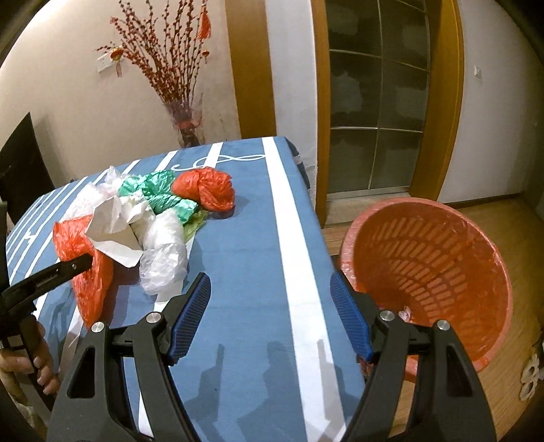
Q1. Taking the orange-red bag at (208, 186) as the fixed target, in which direction, right or left, must the orange basket at (414, 254) travel within the frame?
A1. Left

Q2. in the photo, does the orange-red bag at (208, 186) have to go down or up to get to the orange basket at (414, 254)?
A2. Down

Q3. Would the orange-red bag at (208, 186) be narrow enough to fit between fingers spread 8.6 cm apart?
A3. Yes

